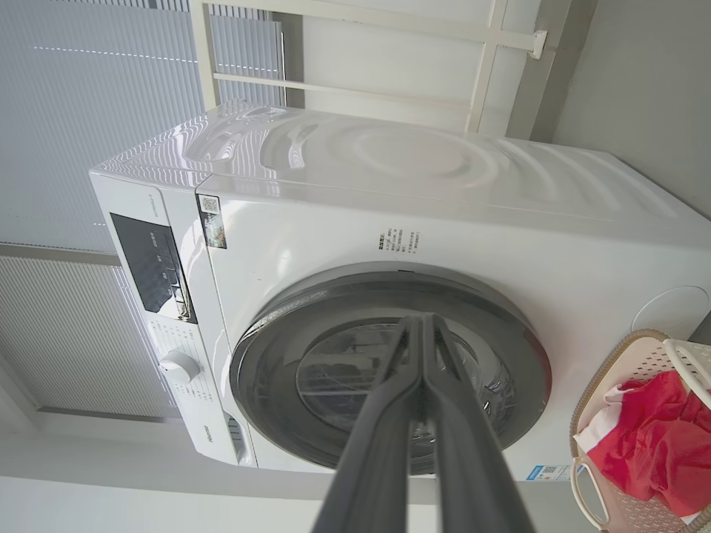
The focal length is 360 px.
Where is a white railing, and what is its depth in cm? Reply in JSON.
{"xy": [488, 34], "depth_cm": 108.9}
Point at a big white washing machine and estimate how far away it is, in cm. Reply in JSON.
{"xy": [307, 223], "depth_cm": 42.4}
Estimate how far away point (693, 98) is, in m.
0.593
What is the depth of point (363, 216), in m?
0.417
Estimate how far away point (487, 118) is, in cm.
125.1
